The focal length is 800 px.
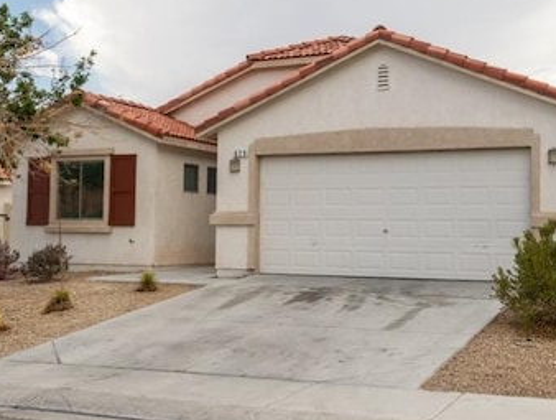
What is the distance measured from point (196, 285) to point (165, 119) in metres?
7.07

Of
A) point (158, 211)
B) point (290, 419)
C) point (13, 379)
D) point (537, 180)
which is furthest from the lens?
point (158, 211)

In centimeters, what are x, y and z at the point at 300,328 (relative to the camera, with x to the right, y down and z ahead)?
(31, 166, 1125)

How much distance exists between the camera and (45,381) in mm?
9011

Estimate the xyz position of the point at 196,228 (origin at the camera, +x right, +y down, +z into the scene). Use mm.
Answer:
(-1990, 437, 19462)

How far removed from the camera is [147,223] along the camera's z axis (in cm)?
1798

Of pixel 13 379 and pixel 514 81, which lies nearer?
pixel 13 379

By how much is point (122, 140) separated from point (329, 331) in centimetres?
911

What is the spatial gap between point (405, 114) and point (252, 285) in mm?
4297

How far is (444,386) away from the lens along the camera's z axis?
324 inches

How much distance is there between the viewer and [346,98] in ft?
50.9

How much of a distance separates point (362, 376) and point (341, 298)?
438 centimetres

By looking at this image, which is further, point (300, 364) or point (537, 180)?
point (537, 180)

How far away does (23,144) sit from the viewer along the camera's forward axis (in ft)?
48.9

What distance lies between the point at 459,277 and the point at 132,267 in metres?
7.47

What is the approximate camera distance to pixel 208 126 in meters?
16.6

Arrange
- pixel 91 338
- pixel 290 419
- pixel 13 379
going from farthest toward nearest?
pixel 91 338
pixel 13 379
pixel 290 419

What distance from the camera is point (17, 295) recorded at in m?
14.7

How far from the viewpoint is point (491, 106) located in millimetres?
14309

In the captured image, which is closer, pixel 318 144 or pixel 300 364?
pixel 300 364

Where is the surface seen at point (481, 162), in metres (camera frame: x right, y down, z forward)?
(3.68, -0.87, 14.41)

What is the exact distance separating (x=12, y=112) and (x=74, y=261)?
18.0 feet

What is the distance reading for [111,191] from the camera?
60.1 ft
